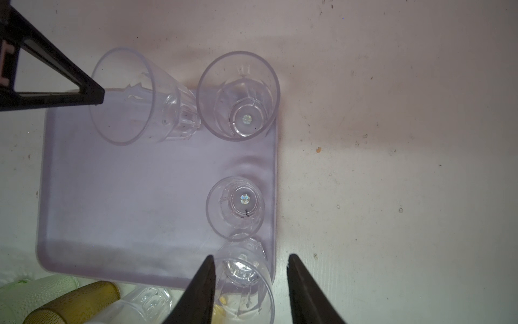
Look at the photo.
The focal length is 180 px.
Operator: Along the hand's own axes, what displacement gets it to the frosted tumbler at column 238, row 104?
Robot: 1.2 cm left, 3.9 cm up, 21.0 cm forward.
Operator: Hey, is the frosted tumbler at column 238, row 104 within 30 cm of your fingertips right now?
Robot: Yes.
